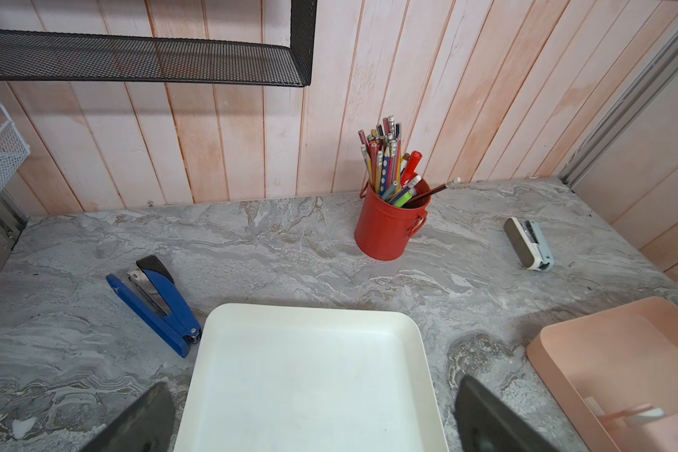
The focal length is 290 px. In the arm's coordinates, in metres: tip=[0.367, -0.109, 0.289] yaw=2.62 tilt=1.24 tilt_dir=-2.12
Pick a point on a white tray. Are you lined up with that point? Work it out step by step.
White tray: pixel (311, 364)
Going straight down, the gripper lands: below the image
Gap right in the image ~ 0.019 m
Gap up in the image ~ 0.105 m
Image right, in the arm's axes = (cos(yaw), sin(yaw)) = (cos(2.62), sin(2.62)) = (-0.867, 0.498)
Image up, in the arm's axes = (-sin(yaw), cos(yaw)) = (-0.498, -0.867)
Move = gap right * image right + gap up * image up = 0.019 * (-0.867, 0.498) + 0.105 * (-0.498, -0.867) = (-0.069, -0.082) m
Goal = tip + move = (0.367, -0.109) + (-0.069, -0.082) = (0.298, -0.191) m
Length of the move = sqrt((-0.069)**2 + (-0.082)**2) = 0.107 m
Lined up (within 0.02 m)? 0.107 >= 0.02, so no
